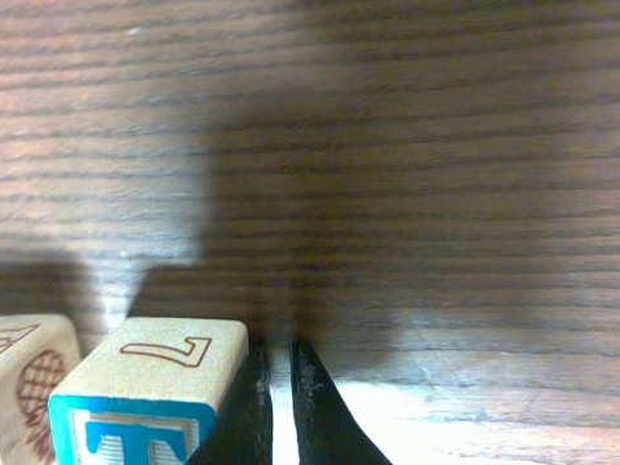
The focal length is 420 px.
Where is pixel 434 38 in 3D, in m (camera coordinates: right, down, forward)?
(0.023, -0.037, 0.081)

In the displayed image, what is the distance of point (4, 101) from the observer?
0.277ft

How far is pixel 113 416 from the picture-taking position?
0.071 metres

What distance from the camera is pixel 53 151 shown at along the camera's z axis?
8.7 cm

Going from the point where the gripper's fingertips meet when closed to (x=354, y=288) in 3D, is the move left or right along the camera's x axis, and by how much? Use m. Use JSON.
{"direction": "right", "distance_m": 0.019}

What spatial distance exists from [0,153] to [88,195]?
0.022 metres

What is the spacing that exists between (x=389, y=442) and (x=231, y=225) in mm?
64

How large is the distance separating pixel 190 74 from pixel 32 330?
0.218ft

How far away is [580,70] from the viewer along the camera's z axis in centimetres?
8.2

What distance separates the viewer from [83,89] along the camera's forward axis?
0.084m

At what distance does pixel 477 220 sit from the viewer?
3.50 inches

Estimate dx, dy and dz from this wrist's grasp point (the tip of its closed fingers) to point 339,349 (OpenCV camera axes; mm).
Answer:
(16, -8, 2)

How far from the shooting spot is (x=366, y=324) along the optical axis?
0.095 meters

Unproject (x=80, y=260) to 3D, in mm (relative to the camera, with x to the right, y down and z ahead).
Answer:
(-53, 6, 92)

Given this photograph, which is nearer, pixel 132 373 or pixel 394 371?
pixel 132 373

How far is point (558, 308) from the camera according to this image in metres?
0.093

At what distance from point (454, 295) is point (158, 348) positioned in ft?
0.208

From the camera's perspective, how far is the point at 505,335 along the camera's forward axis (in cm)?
9.5

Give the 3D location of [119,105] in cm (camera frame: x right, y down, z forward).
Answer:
(-4.0, -2.7, 8.5)

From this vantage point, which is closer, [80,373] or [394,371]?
[80,373]

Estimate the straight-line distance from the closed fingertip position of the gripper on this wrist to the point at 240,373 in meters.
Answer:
0.017

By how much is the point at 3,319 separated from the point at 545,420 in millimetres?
129
